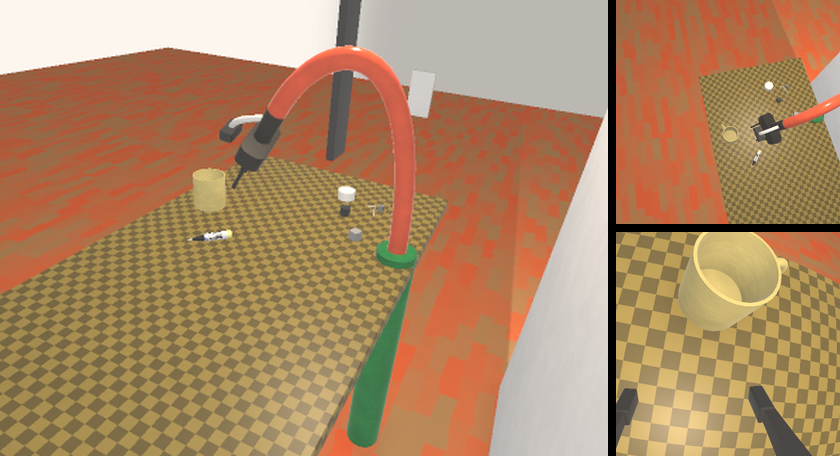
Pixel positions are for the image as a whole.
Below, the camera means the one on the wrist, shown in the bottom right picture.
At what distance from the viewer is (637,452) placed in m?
0.182

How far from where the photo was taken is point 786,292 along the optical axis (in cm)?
28.4

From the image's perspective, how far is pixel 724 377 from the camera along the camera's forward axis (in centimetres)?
23.0

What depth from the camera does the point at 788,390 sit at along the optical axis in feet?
0.849

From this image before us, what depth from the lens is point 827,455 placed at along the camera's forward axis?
27.1cm

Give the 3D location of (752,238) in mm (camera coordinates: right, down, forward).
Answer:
(26, -98, 180)

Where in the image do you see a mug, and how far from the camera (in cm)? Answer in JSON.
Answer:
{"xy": [731, 274], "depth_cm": 24.4}

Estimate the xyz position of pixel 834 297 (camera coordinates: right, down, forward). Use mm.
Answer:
(187, -77, 326)

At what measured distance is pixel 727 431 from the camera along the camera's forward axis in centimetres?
22.1

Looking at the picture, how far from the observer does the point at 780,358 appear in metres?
0.261

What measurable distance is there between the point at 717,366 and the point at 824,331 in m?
0.180

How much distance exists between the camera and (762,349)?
0.254 metres
